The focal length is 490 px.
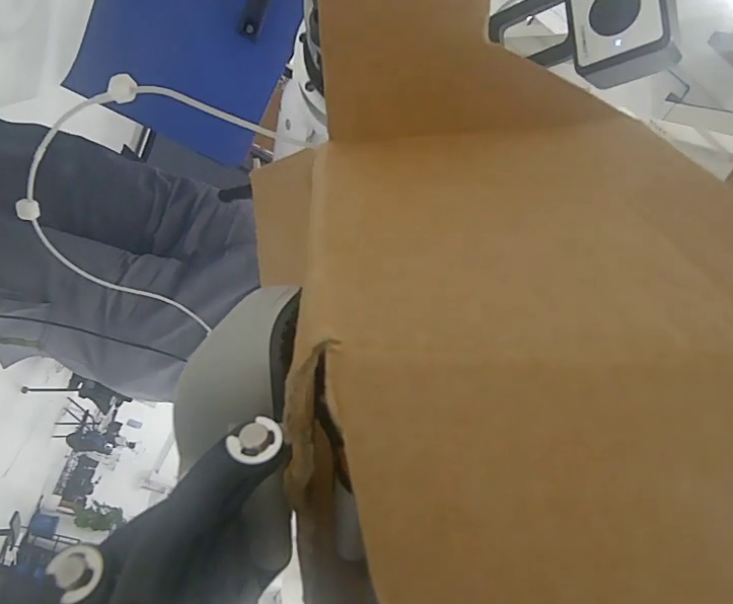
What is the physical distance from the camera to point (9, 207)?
676 mm

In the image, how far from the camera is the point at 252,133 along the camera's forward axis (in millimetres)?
563

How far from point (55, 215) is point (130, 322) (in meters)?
0.244

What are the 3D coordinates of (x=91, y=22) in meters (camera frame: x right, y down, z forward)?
(-0.275, -0.282, 0.468)

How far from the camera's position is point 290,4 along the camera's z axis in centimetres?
51.6

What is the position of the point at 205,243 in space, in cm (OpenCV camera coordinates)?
(-30.4, -11.1, 90.4)

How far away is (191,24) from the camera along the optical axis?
0.491m

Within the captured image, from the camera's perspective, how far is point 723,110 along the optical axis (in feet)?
20.557

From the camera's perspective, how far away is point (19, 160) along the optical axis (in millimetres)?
735

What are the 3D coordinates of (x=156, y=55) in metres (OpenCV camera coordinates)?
(-0.217, -0.257, 0.494)

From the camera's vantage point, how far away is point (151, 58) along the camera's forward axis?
49.5cm

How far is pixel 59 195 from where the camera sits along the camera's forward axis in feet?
2.527

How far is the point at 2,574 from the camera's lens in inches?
73.83
